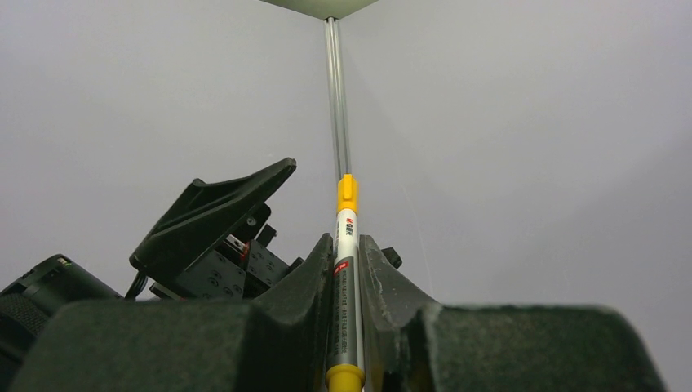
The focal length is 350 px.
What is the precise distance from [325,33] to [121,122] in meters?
0.55

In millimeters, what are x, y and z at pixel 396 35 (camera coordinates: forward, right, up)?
(808, 107, 378)

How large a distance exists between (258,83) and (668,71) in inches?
28.33

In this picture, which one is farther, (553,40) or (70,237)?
(553,40)

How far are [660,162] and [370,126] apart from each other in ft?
1.83

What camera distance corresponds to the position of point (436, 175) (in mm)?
772

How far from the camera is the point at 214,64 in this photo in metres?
0.70

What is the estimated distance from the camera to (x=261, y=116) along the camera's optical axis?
776mm

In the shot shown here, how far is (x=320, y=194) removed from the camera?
0.90m

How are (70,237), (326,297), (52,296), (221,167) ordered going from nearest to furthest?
(326,297) < (52,296) < (70,237) < (221,167)

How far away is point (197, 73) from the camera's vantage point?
67.7cm

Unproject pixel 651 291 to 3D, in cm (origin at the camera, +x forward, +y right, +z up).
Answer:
(54.4, 47.1, -14.3)

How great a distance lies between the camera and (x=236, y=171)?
73.0 centimetres

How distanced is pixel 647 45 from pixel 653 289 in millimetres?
373

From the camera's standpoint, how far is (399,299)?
0.08 meters

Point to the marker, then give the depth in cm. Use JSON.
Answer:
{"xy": [346, 261], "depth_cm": 13.4}

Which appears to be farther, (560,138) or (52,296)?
(560,138)

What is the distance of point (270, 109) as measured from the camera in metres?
0.79
